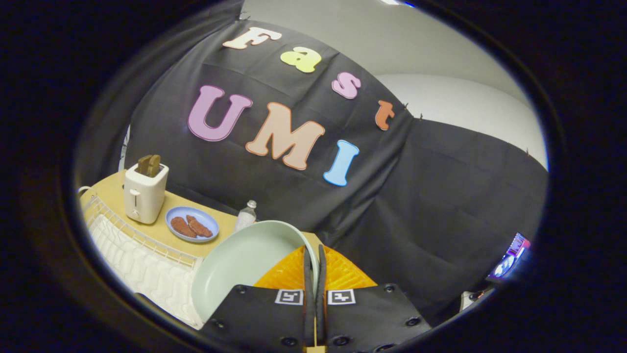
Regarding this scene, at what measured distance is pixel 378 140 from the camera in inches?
45.50

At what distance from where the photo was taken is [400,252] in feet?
3.023

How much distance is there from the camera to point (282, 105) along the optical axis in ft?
2.547

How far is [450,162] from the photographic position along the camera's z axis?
35.65 inches

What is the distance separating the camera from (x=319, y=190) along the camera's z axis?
0.989 metres

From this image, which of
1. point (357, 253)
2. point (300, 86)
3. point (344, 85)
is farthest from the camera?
point (357, 253)

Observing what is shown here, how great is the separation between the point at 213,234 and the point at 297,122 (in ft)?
2.477

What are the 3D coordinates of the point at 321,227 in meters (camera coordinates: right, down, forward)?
(0.038, 0.354, 1.063)

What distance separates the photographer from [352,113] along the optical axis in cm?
98.6

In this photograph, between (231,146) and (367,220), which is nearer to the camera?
(231,146)

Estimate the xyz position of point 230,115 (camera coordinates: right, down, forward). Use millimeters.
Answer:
(-437, -397, 675)

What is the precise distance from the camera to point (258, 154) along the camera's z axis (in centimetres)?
79.3

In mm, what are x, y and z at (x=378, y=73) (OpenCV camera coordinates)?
(1165, -2313, 2129)

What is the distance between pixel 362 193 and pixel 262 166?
0.725 m

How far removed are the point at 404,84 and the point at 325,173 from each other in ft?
7.071

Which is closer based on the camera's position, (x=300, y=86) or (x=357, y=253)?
(x=300, y=86)

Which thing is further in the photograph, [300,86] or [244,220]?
[300,86]

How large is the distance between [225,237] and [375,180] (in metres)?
1.078

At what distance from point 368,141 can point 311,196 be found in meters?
0.613

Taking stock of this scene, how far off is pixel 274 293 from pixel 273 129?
853 millimetres

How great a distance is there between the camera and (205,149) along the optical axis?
26.20 inches

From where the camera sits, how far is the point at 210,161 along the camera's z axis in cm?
69.2

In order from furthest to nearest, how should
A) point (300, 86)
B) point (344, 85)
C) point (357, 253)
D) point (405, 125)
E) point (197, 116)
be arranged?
1. point (405, 125)
2. point (357, 253)
3. point (344, 85)
4. point (300, 86)
5. point (197, 116)
